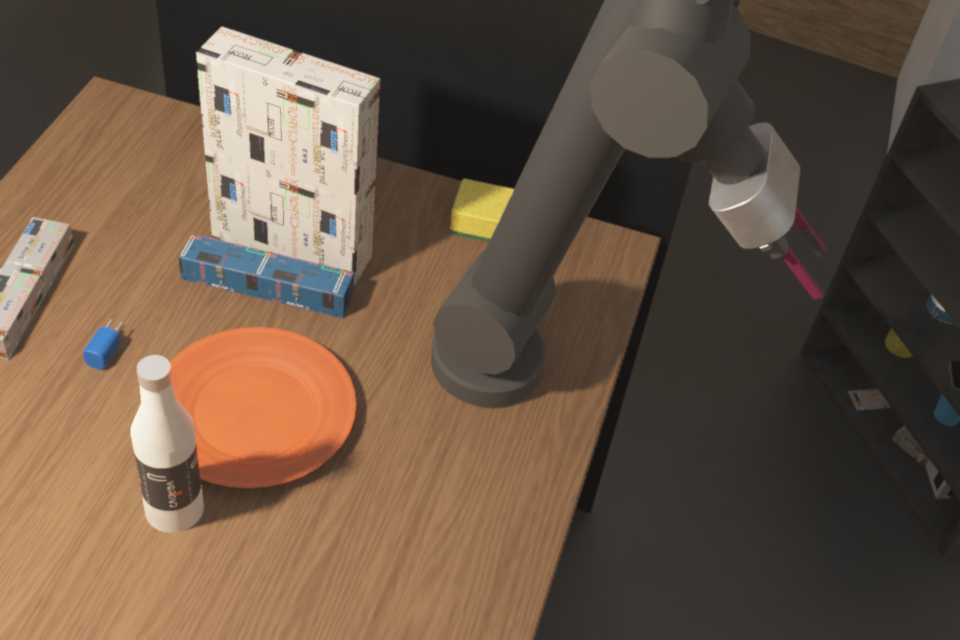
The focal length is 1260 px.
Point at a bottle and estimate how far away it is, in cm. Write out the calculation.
Pixel: (165, 451)
Edge pixels: (134, 448), (195, 438)
Size in the image = sqrt((195 - 134)^2 + (448 - 438)^2) = 62 px
Actual size ≈ 5.8 cm
Depth = focal length * actual size / size in the image = 1260 * 5.8 / 62 = 117.9 cm
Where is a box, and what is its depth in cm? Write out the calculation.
Pixel: (267, 275)
Edge pixels: (180, 254), (351, 295)
Size in the image = sqrt((351 - 180)^2 + (295 - 254)^2) = 176 px
Actual size ≈ 21.4 cm
Depth = focal length * actual size / size in the image = 1260 * 21.4 / 176 = 153.2 cm
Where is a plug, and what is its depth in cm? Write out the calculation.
Pixel: (102, 346)
Edge pixels: (89, 366), (113, 329)
Size in the image = sqrt((113 - 89)^2 + (366 - 329)^2) = 44 px
Actual size ≈ 4.9 cm
Depth = focal length * actual size / size in the image = 1260 * 4.9 / 44 = 140.3 cm
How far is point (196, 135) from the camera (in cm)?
172.2
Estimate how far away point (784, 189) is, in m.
1.095
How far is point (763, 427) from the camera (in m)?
2.701
